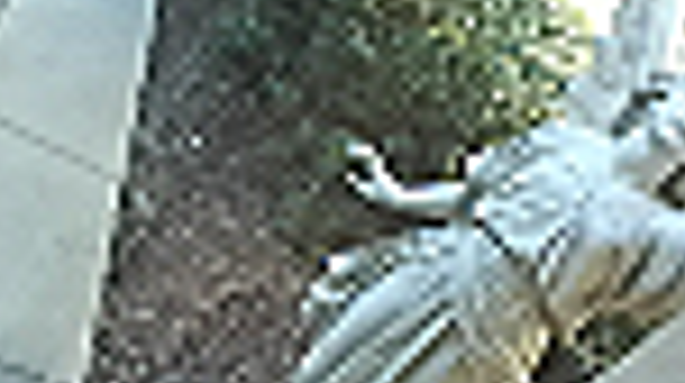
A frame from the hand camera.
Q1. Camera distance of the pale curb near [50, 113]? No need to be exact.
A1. 198 centimetres

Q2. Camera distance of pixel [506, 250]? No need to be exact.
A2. 113 centimetres

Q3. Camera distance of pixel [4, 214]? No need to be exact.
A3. 169 centimetres

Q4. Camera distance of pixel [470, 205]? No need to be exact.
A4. 104 centimetres

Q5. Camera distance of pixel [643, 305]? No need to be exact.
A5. 103 centimetres

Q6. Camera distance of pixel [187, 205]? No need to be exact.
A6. 209 centimetres

